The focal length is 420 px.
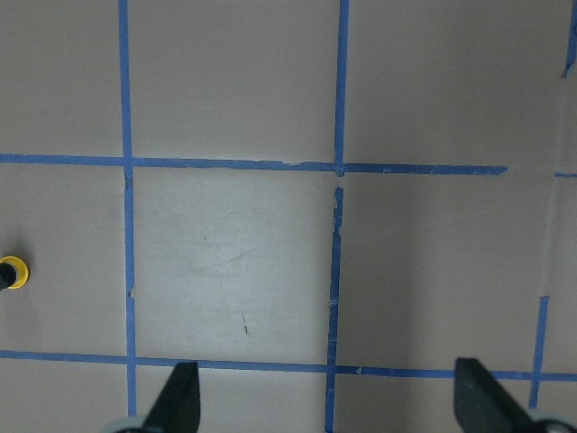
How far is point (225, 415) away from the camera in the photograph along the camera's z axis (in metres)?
0.509

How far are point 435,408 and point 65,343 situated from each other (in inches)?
17.82

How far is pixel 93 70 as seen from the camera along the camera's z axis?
1.519 ft

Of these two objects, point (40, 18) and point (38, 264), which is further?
point (38, 264)

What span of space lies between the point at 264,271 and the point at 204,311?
8.7 cm

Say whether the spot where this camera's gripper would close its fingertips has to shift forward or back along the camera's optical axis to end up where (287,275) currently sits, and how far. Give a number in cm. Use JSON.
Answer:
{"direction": "forward", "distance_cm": 32.5}

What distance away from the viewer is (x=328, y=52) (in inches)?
17.84

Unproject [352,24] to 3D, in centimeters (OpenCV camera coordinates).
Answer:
(6.7, -20.8, 44.9)

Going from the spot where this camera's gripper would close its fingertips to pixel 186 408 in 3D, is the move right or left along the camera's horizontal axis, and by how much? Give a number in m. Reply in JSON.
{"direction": "left", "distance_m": 0.045}

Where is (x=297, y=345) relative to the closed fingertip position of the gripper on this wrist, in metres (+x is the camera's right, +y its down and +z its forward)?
(-0.004, 0.094, 0.335)

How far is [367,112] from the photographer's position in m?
0.460

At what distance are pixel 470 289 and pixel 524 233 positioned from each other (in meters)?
0.087

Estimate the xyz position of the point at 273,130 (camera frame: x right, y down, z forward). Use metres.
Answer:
(-0.019, -0.098, 0.465)

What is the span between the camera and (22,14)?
458 mm

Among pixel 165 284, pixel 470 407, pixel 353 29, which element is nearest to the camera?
pixel 470 407

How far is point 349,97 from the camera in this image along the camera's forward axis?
0.458 metres

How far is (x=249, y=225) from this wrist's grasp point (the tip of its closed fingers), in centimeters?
32.8

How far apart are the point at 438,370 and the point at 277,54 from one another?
407 millimetres

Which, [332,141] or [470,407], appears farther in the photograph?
[332,141]

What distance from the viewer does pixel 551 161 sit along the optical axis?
1.511 feet

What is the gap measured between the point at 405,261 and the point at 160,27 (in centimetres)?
37.5

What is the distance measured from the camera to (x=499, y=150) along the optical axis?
0.460 m

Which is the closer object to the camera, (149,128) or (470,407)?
(470,407)

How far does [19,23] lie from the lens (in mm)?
459

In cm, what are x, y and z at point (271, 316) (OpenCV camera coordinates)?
(-2.2, 11.5, 49.2)

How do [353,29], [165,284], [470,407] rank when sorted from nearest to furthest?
[470,407]
[353,29]
[165,284]

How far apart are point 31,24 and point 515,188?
0.566 metres
